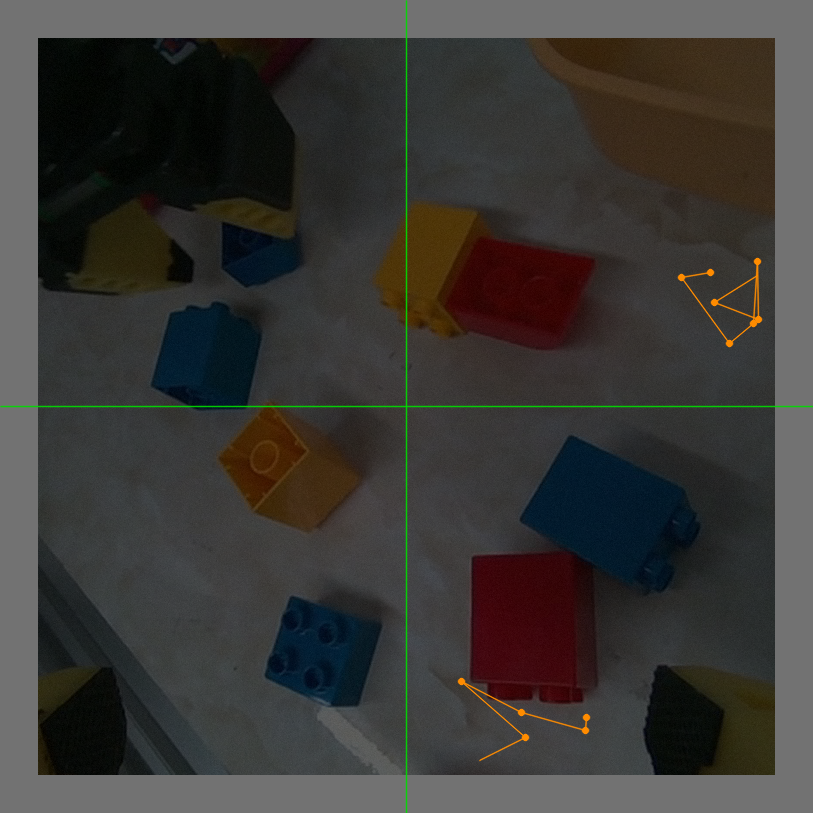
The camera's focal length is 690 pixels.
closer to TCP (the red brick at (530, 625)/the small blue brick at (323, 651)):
The red brick
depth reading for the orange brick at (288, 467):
10.0 inches
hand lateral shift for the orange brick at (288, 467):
1.4 inches to the left
